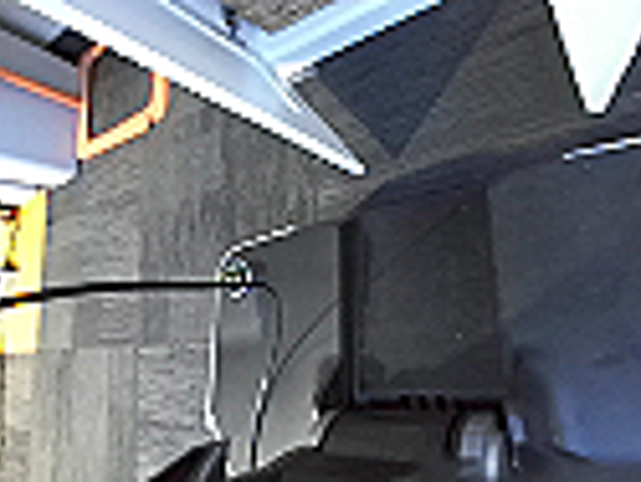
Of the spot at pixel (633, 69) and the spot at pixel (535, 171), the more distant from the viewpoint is the spot at pixel (633, 69).
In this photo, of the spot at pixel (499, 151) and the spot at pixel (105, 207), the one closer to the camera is the spot at pixel (499, 151).
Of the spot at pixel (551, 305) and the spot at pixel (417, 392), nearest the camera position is the spot at pixel (551, 305).
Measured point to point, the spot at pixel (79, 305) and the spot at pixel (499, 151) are 1308 mm apart.
